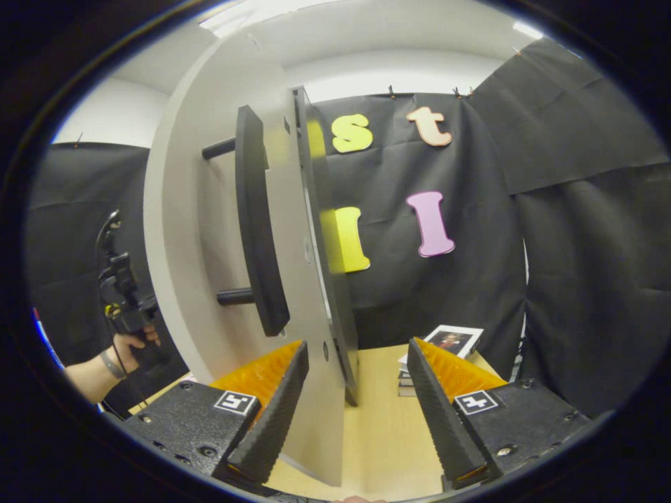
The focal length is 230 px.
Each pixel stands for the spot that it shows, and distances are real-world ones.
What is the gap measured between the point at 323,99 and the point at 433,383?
1.413 m

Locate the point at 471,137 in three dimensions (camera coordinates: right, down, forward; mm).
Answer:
(628, -626, 795)

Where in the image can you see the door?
(200, 244)

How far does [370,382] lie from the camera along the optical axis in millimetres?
583

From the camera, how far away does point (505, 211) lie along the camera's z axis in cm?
76.7

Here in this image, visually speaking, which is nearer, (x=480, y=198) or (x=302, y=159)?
(x=302, y=159)

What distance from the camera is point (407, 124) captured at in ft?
2.894

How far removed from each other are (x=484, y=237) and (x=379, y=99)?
37.62 inches

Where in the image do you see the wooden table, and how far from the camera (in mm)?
[382,426], 379 mm

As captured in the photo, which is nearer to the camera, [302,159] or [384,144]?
[302,159]

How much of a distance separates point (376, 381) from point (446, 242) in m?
0.664

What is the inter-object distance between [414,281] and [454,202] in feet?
1.381

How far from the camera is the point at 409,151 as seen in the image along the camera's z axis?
2.883 ft

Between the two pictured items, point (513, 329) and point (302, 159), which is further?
point (513, 329)

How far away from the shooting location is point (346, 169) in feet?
3.106

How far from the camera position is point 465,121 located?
79.4 cm

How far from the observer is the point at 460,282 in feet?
2.778

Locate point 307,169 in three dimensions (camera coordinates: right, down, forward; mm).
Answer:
(-56, -179, 406)

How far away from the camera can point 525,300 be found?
2.476 ft
